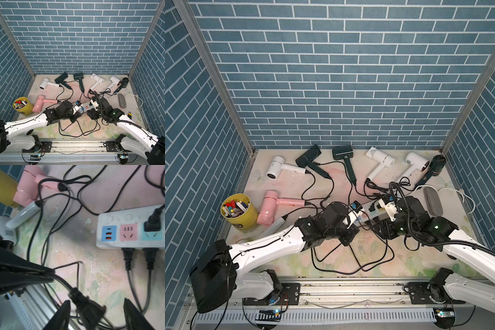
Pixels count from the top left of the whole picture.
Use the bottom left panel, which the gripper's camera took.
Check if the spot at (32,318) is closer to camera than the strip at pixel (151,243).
No
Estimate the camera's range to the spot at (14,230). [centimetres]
46.3 cm
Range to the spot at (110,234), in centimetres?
20.3 cm
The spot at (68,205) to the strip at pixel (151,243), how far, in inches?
11.0 in
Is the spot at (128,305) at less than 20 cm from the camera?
Yes
